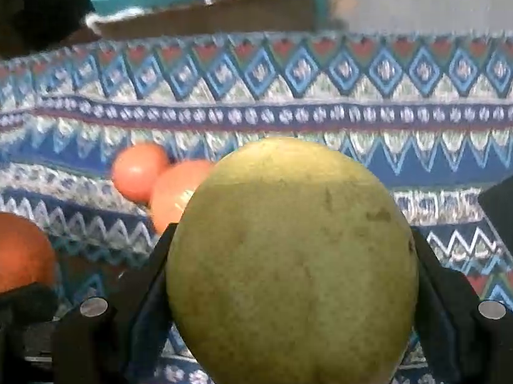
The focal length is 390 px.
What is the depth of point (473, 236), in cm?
25.0
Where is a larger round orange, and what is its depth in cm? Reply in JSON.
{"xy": [178, 183], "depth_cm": 23.1}
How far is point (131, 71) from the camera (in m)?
0.34
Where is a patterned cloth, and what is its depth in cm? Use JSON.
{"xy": [443, 118], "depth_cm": 30.3}
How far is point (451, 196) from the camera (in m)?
0.27
